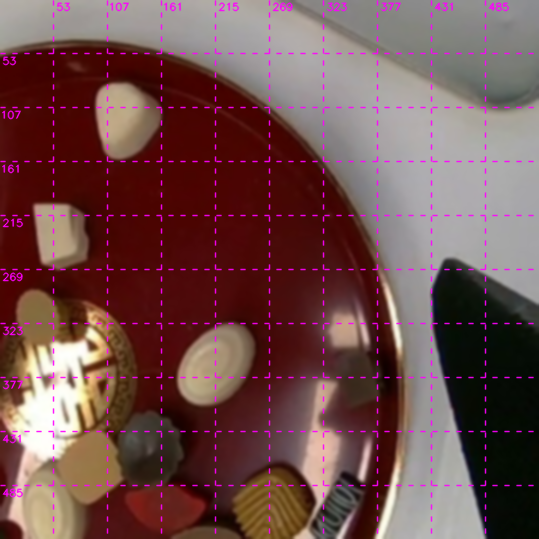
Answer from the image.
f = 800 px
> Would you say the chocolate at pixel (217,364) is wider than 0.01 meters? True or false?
True
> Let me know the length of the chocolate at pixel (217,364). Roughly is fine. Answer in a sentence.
Along its longest axis, the chocolate at pixel (217,364) measures 0.04 meters.
